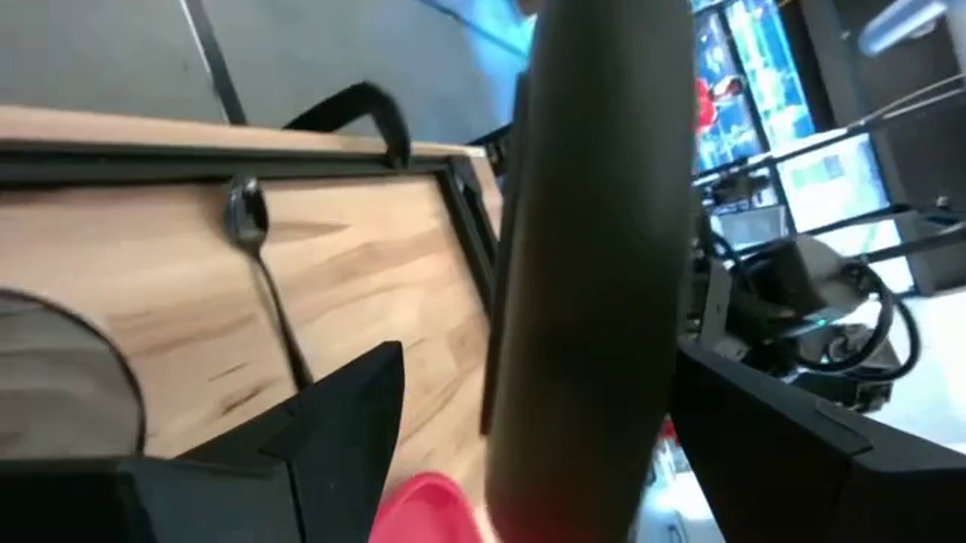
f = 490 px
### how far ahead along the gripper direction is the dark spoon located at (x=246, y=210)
9.5 inches

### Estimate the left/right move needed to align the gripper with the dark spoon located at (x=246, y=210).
left 7.1 inches

